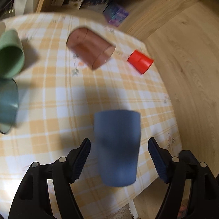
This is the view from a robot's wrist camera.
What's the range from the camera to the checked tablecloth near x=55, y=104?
15 cm
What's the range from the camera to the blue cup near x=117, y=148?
12 cm
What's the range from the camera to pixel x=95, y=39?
16 cm
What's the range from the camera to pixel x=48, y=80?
16 cm
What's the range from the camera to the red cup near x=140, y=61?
27 cm
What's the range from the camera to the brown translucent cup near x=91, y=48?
17 cm
